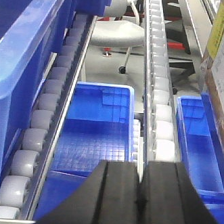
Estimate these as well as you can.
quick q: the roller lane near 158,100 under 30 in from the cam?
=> yep
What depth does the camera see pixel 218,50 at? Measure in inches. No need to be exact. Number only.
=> 16
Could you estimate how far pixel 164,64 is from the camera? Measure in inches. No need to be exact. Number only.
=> 21
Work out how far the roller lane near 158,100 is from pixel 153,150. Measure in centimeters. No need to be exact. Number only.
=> 10
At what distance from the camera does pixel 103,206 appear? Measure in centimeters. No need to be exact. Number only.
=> 9
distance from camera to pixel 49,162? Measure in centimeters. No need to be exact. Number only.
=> 39
